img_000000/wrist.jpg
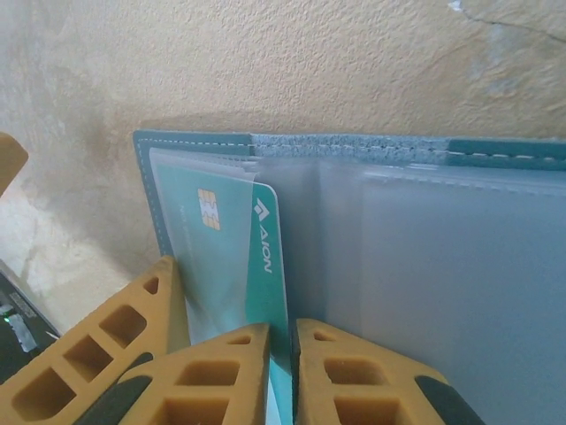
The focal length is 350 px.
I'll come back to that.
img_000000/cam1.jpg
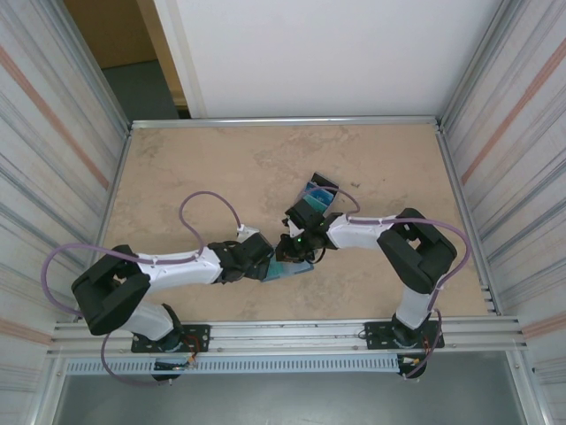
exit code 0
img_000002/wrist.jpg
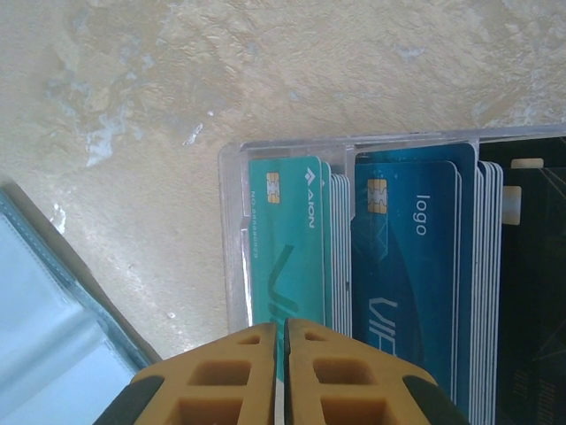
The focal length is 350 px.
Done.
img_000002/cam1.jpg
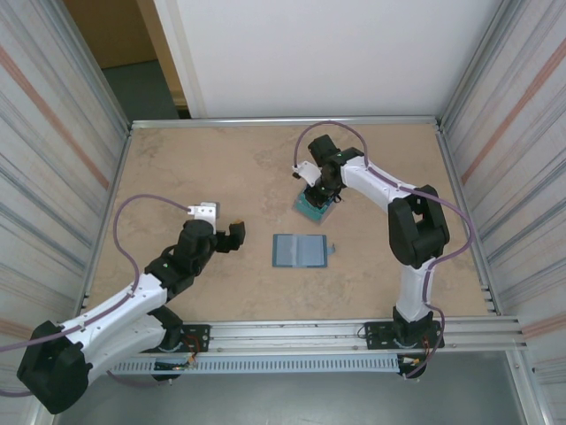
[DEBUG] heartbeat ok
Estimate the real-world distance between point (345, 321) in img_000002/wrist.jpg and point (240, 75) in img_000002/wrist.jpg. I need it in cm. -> 11.0
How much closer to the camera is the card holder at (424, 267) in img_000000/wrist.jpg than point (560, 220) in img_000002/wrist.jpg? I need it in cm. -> 2.0
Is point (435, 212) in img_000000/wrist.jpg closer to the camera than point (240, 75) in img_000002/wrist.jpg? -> Yes
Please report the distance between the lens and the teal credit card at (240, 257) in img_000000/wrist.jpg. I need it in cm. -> 9.6
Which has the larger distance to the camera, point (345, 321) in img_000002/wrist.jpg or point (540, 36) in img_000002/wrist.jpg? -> point (540, 36) in img_000002/wrist.jpg
